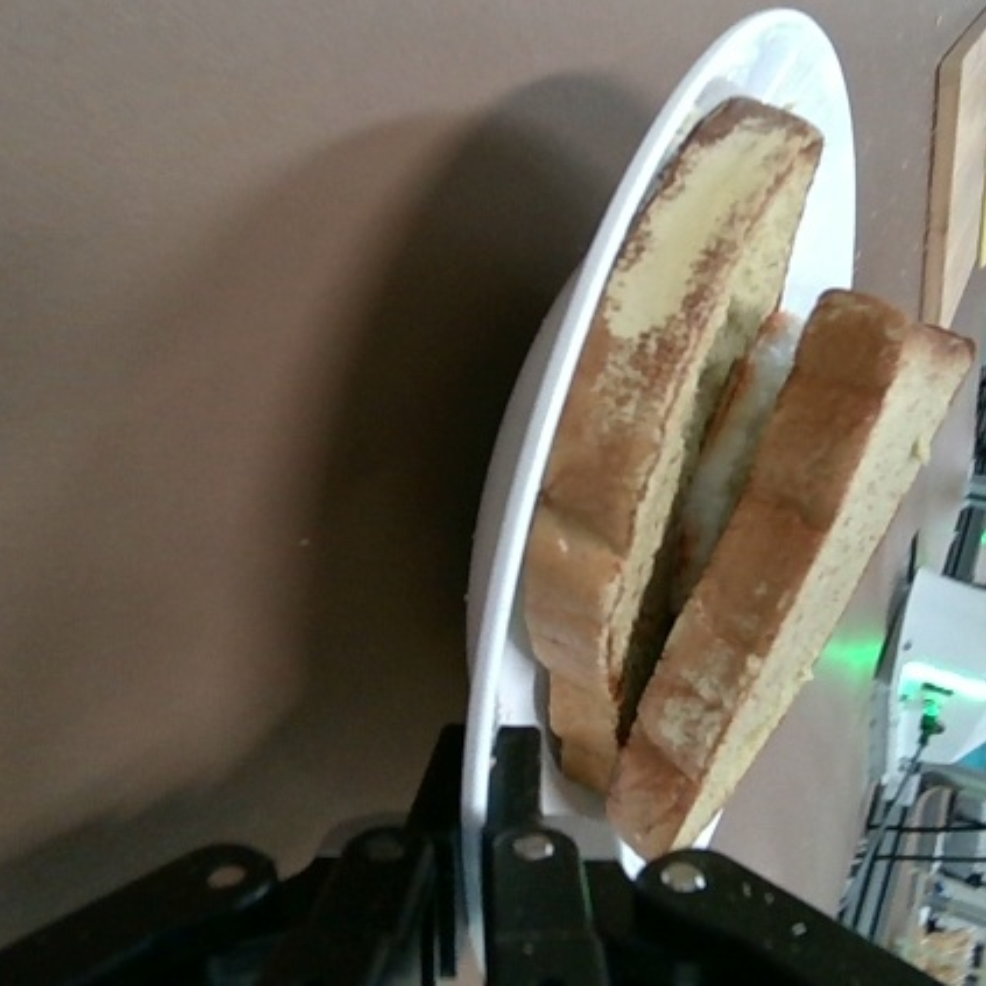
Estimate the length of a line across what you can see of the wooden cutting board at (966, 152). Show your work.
Physical size ≈ 24.7 cm
Endpoints: (955, 312), (976, 19)
Size in the image = √((976 - 955)² + (312 - 19)²) = 294 px
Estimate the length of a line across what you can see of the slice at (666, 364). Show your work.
Physical size ≈ 11.1 cm
Endpoints: (550, 714), (754, 101)
Size in the image = √((754 - 550)² + (714 - 101)²) = 646 px
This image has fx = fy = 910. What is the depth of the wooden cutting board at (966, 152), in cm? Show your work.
Depth = focal length × physical size / size in the image = 910 × 24.7 / 294 = 76.5 cm
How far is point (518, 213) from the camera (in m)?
0.182
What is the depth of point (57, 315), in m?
0.104
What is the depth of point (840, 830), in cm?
72.5
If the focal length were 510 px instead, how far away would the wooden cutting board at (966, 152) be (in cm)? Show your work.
Depth = focal length × physical size / size in the image = 510 × 24.7 / 294 = 42.8 cm
